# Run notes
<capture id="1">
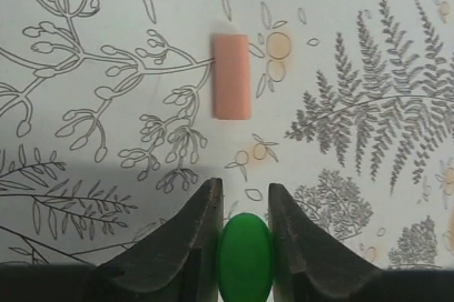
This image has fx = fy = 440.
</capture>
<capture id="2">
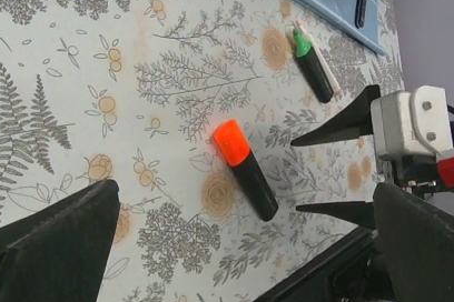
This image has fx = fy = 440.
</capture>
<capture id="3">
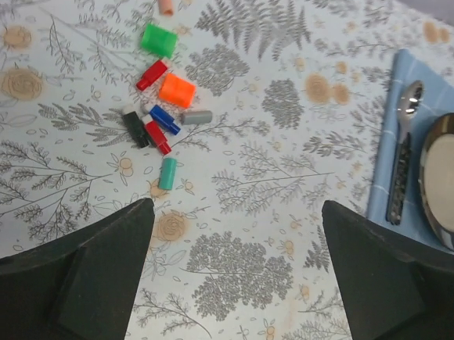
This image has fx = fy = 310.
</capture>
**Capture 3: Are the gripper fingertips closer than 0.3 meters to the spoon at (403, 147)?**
No

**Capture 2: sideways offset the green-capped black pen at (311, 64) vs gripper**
About 0.068 meters right, I think.

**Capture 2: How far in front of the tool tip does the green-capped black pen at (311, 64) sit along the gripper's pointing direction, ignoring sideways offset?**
It's 0.297 meters.

